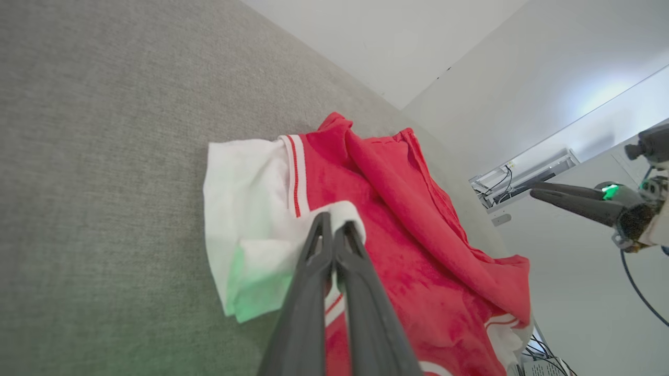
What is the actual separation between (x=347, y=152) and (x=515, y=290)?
0.787 ft

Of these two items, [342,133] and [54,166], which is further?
[342,133]

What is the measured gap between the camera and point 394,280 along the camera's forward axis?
19.4 cm

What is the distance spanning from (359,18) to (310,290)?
0.607 metres

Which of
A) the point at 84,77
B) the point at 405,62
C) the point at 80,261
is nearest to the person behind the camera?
the point at 80,261

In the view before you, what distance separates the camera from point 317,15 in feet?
1.712

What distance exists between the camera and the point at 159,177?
0.407 ft

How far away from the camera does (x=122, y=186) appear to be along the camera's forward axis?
4.41 inches

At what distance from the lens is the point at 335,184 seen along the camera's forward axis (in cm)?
19.5

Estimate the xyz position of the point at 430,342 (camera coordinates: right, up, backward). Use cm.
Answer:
(7.0, -11.8, -18.0)

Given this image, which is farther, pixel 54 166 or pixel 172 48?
pixel 172 48

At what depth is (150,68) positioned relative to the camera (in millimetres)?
152

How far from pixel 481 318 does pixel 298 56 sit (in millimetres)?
329

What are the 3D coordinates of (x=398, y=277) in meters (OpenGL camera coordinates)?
(0.050, -0.078, -0.199)

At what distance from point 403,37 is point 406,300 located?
0.602 m

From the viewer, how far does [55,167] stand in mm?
100

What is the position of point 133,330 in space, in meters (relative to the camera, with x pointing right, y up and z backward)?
(-0.075, -0.058, -0.094)

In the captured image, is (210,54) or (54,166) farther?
(210,54)

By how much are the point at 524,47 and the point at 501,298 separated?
0.721m

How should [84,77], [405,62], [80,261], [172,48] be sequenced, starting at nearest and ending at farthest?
[80,261] < [84,77] < [172,48] < [405,62]

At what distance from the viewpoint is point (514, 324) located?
0.255 meters

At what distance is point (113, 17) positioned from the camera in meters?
0.155

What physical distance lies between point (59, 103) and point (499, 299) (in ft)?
1.148
